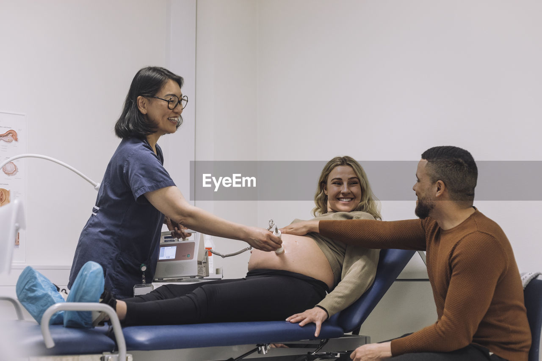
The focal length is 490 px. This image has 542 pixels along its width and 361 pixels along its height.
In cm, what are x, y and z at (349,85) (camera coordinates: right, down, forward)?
(47, -57, 295)

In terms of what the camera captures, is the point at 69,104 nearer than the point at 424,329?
No

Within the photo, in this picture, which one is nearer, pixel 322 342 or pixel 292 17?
pixel 322 342

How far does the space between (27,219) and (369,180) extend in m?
2.01

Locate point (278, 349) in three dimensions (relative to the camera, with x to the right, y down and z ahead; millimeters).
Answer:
(28, 613, 1784)

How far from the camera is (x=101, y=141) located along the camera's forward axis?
10.6 feet

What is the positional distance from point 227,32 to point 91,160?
1318mm

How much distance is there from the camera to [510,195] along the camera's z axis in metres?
2.14

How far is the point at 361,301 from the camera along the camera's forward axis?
6.31 feet

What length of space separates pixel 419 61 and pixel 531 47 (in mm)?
580

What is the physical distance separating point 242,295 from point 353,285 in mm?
439

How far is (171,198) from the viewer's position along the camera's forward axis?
1701 mm

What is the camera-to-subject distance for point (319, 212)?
2473mm

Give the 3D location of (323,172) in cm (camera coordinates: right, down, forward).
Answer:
(26, -4, 247)

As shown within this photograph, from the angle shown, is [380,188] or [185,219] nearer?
[185,219]

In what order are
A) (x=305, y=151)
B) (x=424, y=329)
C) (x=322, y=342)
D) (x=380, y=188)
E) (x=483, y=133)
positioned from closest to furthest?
(x=424, y=329) → (x=322, y=342) → (x=483, y=133) → (x=380, y=188) → (x=305, y=151)

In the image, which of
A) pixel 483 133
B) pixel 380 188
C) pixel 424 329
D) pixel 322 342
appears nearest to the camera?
pixel 424 329

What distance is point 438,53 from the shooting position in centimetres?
247

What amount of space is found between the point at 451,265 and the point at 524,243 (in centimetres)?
71

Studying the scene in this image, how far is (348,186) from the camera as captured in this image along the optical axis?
234 centimetres

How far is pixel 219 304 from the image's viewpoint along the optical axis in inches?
67.9

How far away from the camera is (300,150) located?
3.27 m

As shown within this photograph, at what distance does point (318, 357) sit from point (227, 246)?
1.64 m
